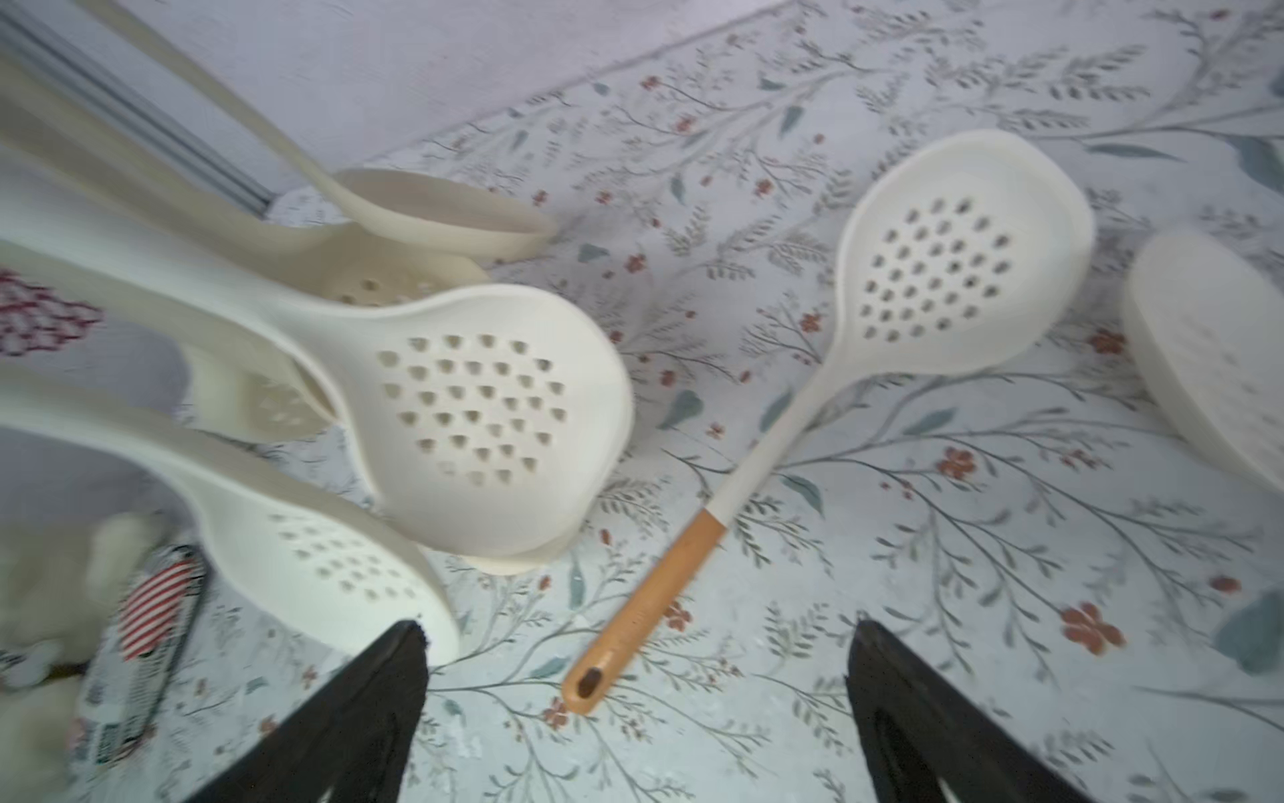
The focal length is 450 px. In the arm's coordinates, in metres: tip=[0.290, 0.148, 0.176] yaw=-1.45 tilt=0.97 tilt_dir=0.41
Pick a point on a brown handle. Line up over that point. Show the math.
Brown handle: pixel (586, 684)
Where the gripper would land: (764, 636)
Offset right in the picture ≈ -0.098 m
Offset up in the picture ≈ -0.023 m
Picture right, in the arm's axes = (cos(yaw), sin(yaw)) = (cos(-1.45), sin(-1.45)) = (0.121, -0.993)
Picture up, in the arm's axes = (-sin(yaw), cos(yaw)) = (0.993, 0.121)
Move = offset right × picture right + offset up × picture up = -0.098 × (0.121, -0.993) + (-0.023) × (0.993, 0.121) = (-0.035, 0.095) m
New position = tip + move = (0.290, 0.148) + (-0.035, 0.095) = (0.255, 0.243) m
Length of the move = √((-0.035)² + 0.095²) = 0.101 m
Lined up to begin with (within 0.02 m)? 0.101 ≥ 0.02, so no
